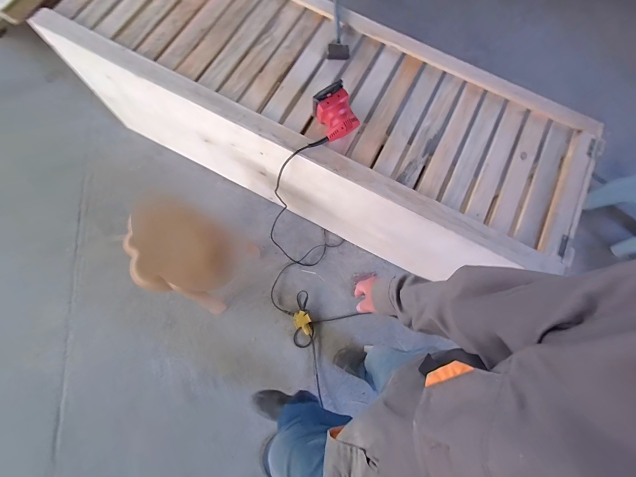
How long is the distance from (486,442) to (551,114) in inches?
45.58

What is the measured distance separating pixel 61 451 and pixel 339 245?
1454 mm

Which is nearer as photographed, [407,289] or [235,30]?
[407,289]

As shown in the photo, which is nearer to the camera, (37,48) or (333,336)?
(333,336)

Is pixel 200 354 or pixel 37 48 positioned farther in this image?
pixel 37 48

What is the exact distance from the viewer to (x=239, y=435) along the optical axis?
119.7 cm

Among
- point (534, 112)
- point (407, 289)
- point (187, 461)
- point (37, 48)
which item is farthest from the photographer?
point (37, 48)

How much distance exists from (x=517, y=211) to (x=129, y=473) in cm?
178.9

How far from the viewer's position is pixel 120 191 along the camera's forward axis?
4.820 feet

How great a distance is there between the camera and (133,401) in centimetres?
125.8

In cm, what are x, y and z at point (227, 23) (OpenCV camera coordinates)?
(-32.0, -76.0, 101.8)

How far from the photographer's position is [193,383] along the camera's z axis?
1237mm

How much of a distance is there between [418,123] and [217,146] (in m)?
0.749

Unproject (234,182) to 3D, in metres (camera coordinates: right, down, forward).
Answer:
(-0.417, -0.281, 1.436)

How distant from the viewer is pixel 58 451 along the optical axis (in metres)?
1.190

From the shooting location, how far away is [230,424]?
1.205m

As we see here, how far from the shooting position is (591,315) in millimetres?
202

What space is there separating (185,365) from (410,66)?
1.474 m

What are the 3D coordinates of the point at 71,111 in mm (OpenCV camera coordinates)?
(-1263, -651, 1476)

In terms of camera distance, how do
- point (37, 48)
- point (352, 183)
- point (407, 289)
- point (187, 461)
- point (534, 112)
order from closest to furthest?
point (407, 289) → point (352, 183) → point (534, 112) → point (187, 461) → point (37, 48)

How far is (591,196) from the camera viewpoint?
5.225 feet

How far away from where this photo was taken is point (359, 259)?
1381mm

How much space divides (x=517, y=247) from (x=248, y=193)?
3.809 ft
